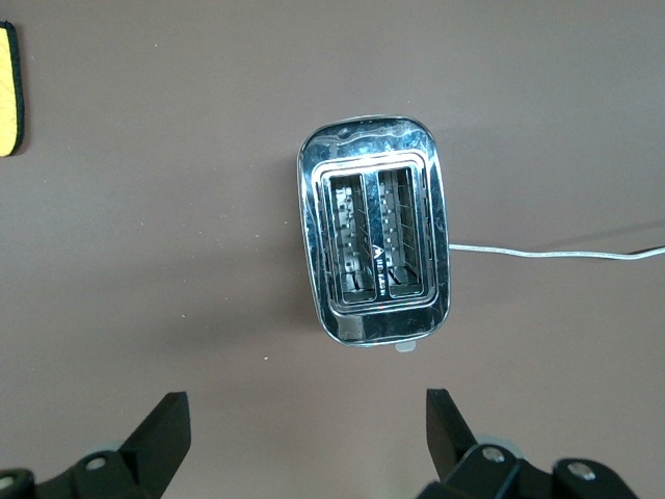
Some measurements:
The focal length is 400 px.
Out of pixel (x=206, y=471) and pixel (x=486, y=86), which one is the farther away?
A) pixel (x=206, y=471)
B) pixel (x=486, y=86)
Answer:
A)
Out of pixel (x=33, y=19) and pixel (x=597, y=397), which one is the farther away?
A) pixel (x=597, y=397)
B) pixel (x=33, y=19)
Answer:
A)
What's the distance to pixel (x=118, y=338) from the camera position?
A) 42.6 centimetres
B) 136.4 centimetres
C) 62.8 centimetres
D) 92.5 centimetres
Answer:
C)
